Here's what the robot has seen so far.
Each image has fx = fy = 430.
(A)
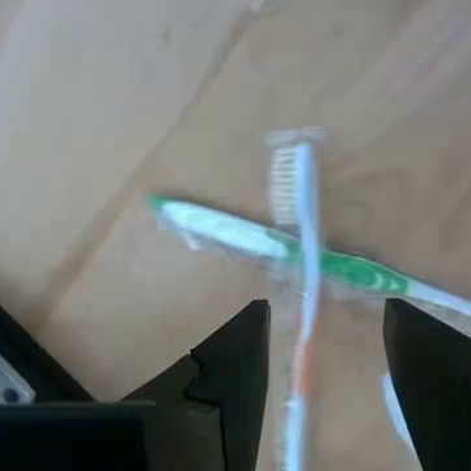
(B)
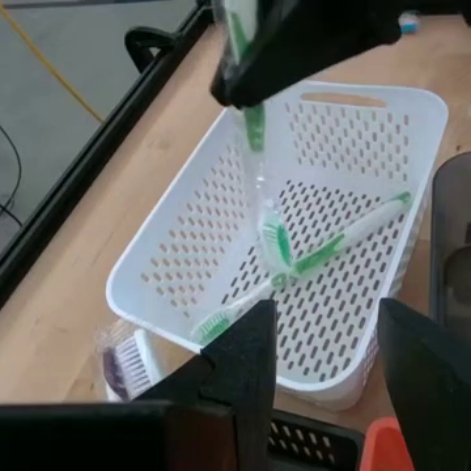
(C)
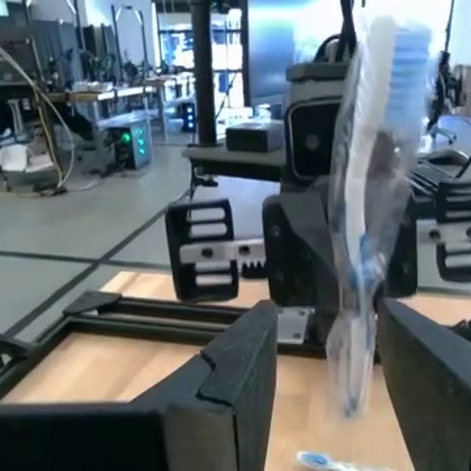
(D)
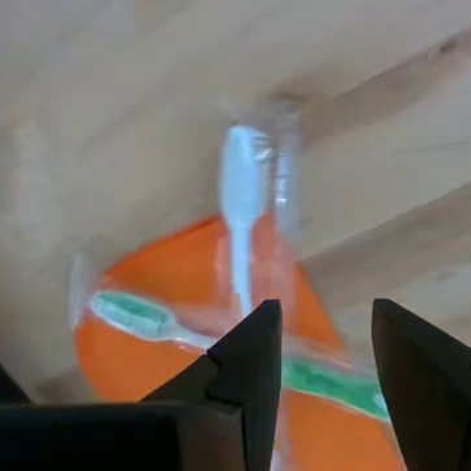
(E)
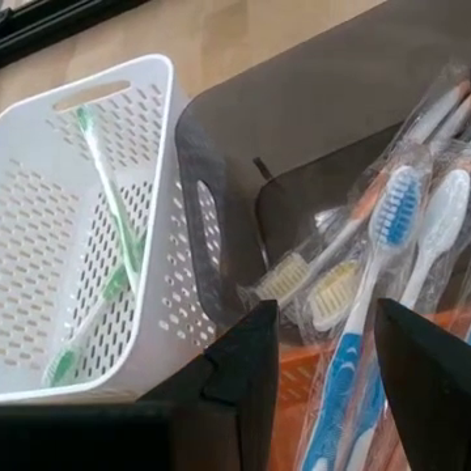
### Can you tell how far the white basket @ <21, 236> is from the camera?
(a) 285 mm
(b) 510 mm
a

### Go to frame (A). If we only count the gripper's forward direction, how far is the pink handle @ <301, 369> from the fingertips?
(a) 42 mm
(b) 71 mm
b

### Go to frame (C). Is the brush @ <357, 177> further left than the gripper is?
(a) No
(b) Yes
a

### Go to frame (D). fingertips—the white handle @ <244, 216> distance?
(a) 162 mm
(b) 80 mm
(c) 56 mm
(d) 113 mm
c

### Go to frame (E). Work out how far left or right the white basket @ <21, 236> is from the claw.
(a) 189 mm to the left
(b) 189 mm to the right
a

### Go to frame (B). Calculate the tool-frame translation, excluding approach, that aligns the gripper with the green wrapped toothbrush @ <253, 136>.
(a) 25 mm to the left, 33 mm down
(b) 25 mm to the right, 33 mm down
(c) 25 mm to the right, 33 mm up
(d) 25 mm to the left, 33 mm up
d

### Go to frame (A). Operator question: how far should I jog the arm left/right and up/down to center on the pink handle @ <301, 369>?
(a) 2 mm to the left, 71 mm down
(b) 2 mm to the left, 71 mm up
a

